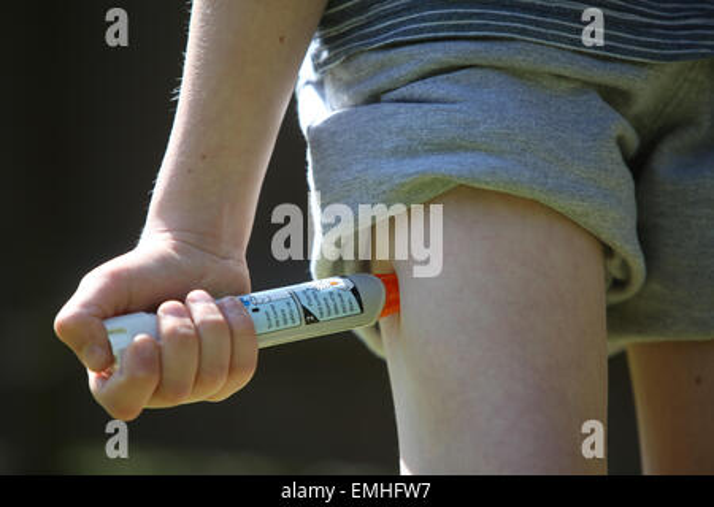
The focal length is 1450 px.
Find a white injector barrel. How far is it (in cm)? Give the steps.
Location: (289, 311)
Edges: (108, 333), (397, 295)
Size in pixels = sqrt((397 - 108)^2 + (333 - 295)^2) = 291 px
True size ≈ 14.2 cm
Depth = focal length * true size / size in pixels = 1450 * 14.2 / 291 = 70.8 cm
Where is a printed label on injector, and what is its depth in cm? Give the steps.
Location: (302, 304)
Edges: (249, 312), (357, 295)
Size in pixels = sqrt((357 - 249)^2 + (312 - 295)^2) = 109 px
True size ≈ 5.3 cm
Depth = focal length * true size / size in pixels = 1450 * 5.3 / 109 = 70.5 cm
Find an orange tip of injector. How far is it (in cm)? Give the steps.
Location: (389, 293)
Edges: (389, 273), (391, 314)
Size in pixels = sqrt((391 - 389)^2 + (314 - 273)^2) = 41 px
True size ≈ 2.0 cm
Depth = focal length * true size / size in pixels = 1450 * 2.0 / 41 = 70.7 cm
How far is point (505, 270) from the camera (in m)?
0.682
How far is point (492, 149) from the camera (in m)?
0.685
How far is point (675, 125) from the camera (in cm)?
76.8
